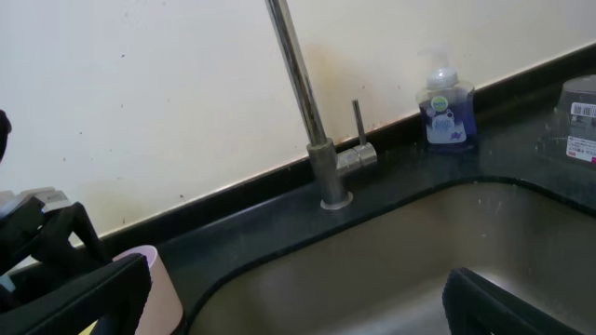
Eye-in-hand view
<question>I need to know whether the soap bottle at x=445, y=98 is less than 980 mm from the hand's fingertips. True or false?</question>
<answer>true</answer>
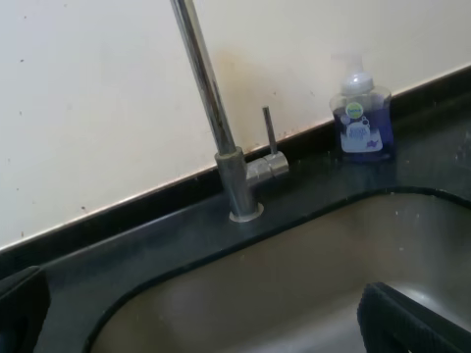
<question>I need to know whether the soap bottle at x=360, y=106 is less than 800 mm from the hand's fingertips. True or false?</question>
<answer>true</answer>
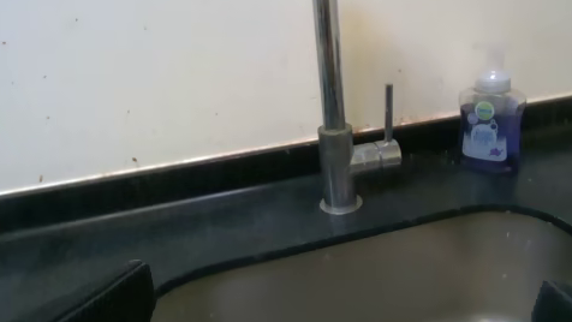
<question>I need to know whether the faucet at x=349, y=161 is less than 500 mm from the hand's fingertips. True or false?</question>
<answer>true</answer>
